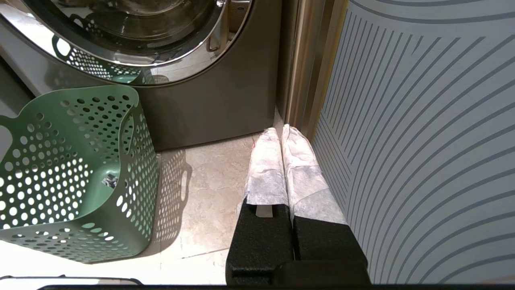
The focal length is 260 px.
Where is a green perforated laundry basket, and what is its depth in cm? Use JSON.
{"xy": [79, 170], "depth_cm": 76.9}
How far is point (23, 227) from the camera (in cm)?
44.4
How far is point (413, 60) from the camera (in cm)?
22.1
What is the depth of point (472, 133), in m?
0.177
